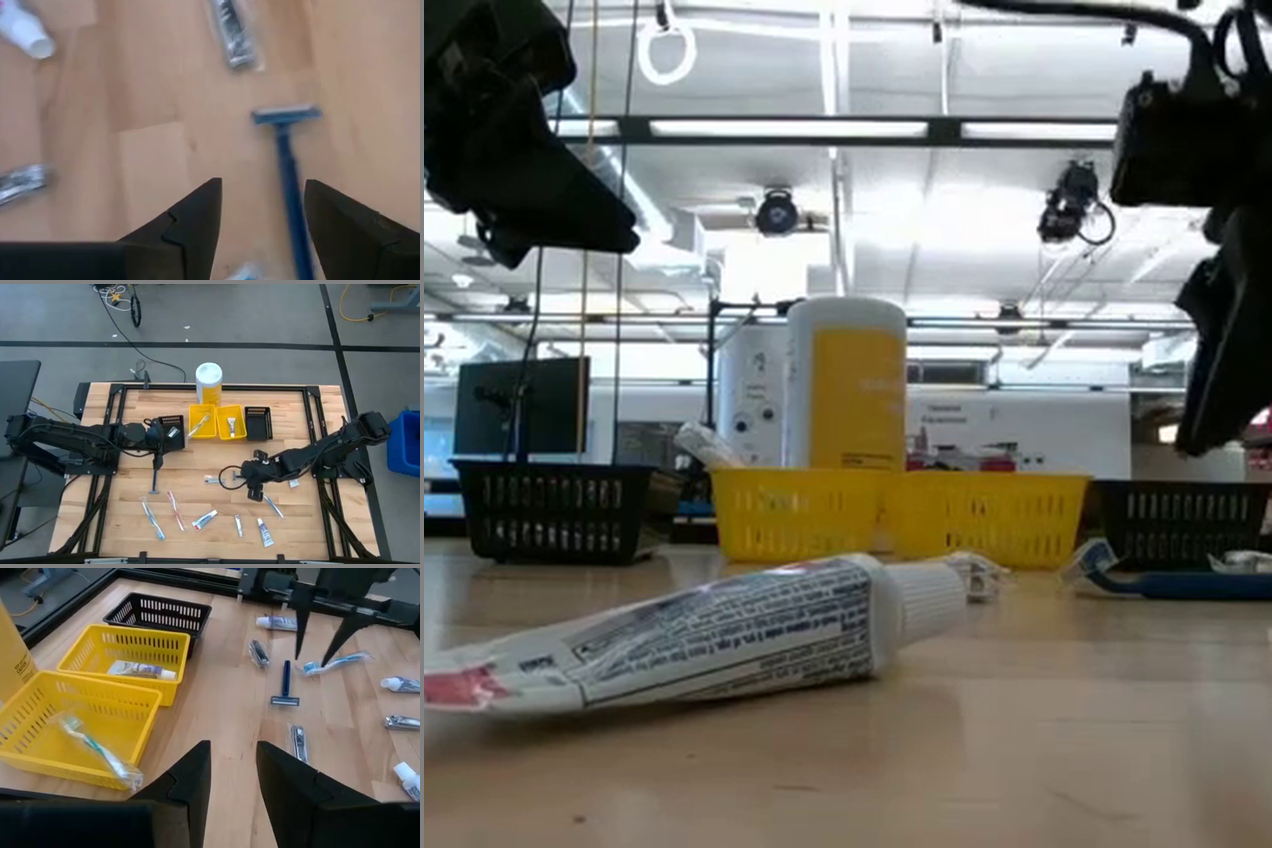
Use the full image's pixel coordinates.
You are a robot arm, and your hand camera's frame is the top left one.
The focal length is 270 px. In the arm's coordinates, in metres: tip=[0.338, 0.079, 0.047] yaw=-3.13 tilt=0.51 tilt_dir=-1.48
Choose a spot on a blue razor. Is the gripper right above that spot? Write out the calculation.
Blue razor: pixel (285, 169)
Where the gripper would land: (264, 186)
Error right in the image ~ 0.013 m
Error up in the image ~ 0.011 m
Image right, in the arm's axes = (cos(yaw), sin(yaw)) = (cos(-3.13), sin(-3.13)) = (-1.000, -0.012)
Image up, in the arm's axes = (-sin(yaw), cos(yaw)) = (0.012, -1.000)
Move = error right * image right + error up * image up = 0.013 * (-1.000, -0.012) + 0.011 * (0.012, -1.000) = (-0.013, -0.011) m
Target = tip + move = (0.338, 0.079) + (-0.013, -0.011) = (0.325, 0.068) m
Distance to move = sqrt((-0.013)**2 + (-0.011)**2) = 0.017 m
Lined up (within 0.02 m)? 0.017 < 0.02, so yes
